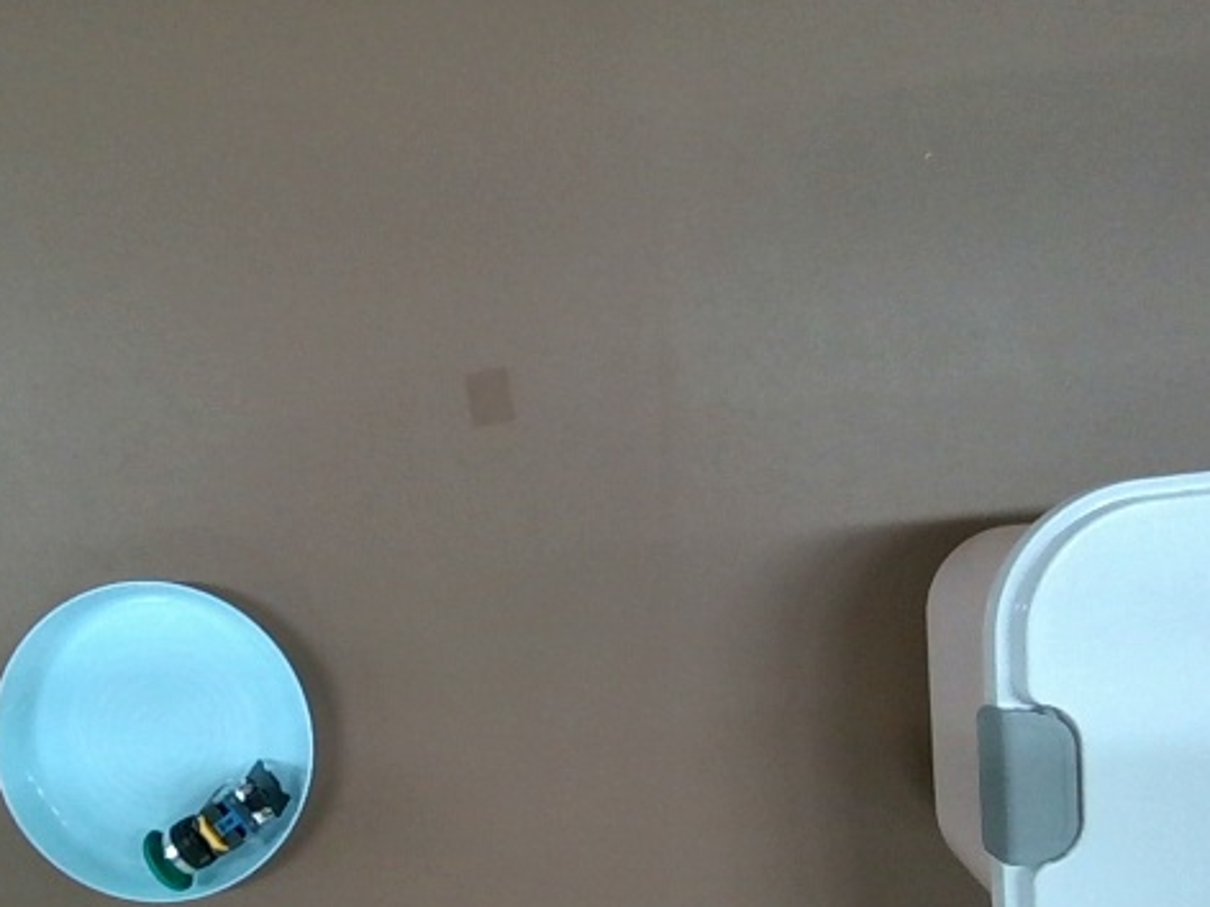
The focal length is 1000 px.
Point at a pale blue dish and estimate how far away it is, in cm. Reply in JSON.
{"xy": [101, 710], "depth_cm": 57.6}
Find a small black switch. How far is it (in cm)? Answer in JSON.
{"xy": [221, 821], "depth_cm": 53.9}
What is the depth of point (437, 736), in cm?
56.7
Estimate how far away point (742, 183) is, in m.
0.529
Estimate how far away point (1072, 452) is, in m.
0.532
